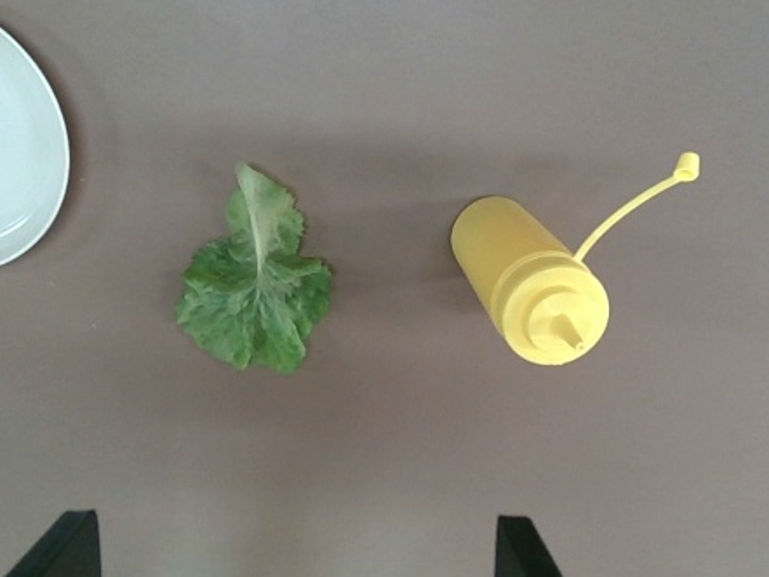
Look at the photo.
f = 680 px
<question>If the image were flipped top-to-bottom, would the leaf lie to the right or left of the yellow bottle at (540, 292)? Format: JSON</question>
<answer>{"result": "left"}</answer>
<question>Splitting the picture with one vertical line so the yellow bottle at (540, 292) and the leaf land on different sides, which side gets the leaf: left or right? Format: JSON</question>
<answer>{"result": "left"}</answer>
